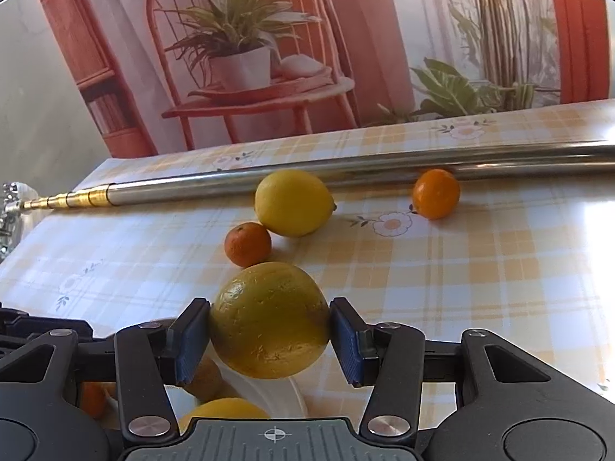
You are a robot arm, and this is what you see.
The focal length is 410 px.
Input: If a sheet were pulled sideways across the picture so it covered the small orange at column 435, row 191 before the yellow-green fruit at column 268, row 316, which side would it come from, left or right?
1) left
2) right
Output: 2)
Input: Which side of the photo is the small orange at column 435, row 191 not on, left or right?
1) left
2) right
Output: 1)
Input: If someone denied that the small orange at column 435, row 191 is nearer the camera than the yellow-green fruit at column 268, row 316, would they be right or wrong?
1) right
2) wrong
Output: 1)
